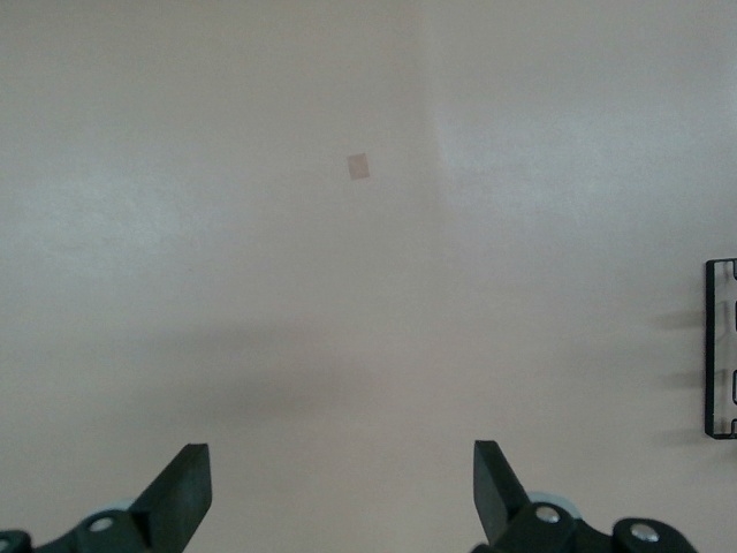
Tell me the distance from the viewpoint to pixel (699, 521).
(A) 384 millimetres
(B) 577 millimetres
(B) 577 millimetres

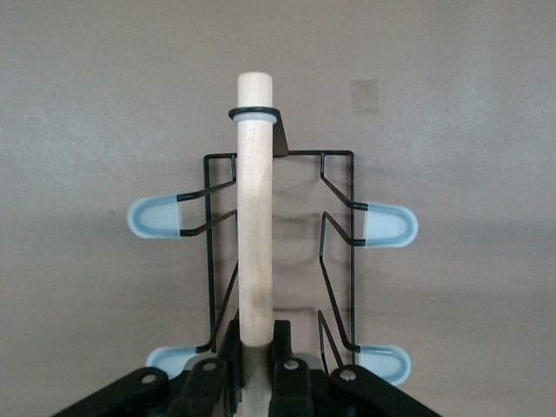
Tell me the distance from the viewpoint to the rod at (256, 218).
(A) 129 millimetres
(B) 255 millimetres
(A) 129 millimetres

